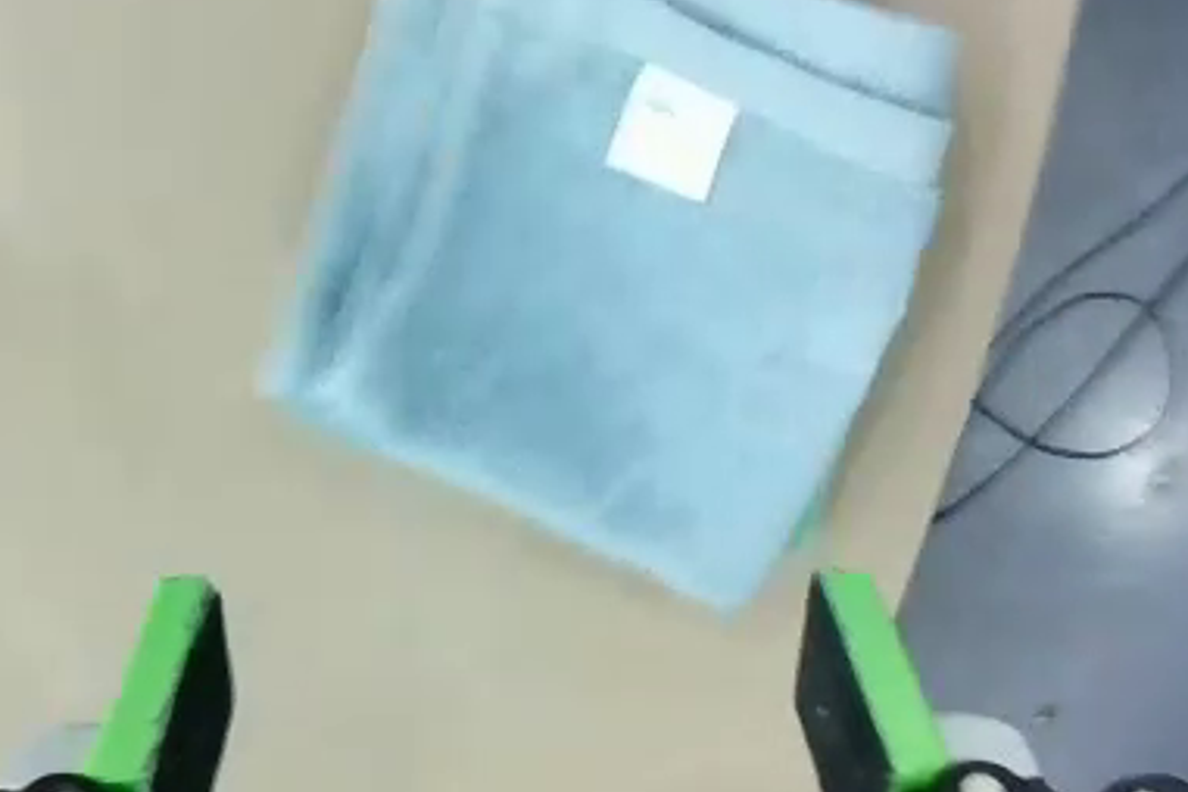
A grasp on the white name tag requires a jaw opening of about 3.3 cm.
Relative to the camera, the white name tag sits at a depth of 33.4 cm.
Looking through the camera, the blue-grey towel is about 35.4 cm away.
